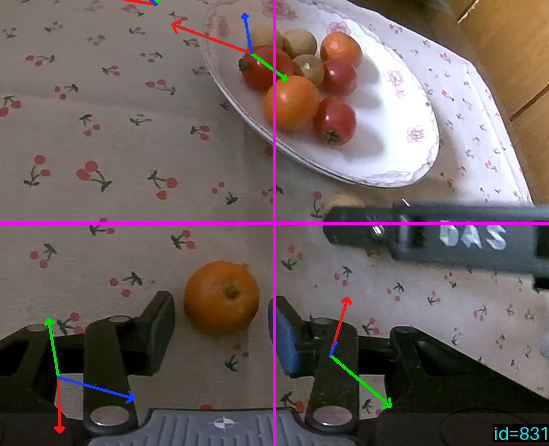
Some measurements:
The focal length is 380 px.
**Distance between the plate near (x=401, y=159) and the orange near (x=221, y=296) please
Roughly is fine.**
~165 mm

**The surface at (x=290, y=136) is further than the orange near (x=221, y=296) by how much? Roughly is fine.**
~72 mm

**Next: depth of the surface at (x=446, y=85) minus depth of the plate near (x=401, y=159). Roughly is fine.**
~126 mm

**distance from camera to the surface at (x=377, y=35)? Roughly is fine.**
~360 mm

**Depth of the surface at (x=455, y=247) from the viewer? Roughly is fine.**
~105 mm

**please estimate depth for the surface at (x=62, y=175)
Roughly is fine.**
~168 mm

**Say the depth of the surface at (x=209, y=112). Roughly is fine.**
~223 mm

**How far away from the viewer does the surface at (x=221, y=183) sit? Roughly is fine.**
~206 mm

